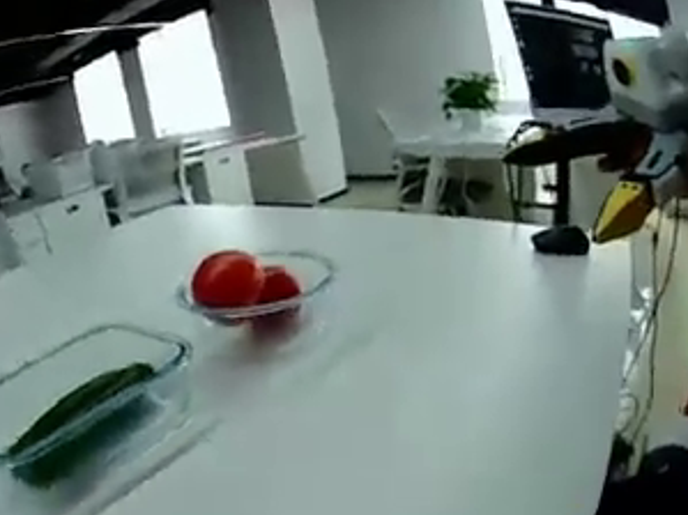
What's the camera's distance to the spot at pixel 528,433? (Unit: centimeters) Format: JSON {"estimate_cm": 33.3}
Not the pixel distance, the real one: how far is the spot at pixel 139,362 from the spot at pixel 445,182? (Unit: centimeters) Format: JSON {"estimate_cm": 228.0}
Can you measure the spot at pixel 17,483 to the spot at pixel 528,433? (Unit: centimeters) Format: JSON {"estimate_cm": 40.9}
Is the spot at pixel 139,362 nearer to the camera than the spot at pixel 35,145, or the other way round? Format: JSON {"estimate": "spot at pixel 139,362"}
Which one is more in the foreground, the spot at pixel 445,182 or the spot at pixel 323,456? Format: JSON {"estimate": "spot at pixel 323,456"}
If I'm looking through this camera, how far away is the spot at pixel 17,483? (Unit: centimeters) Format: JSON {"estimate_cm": 29.6}
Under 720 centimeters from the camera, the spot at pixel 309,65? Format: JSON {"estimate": true}
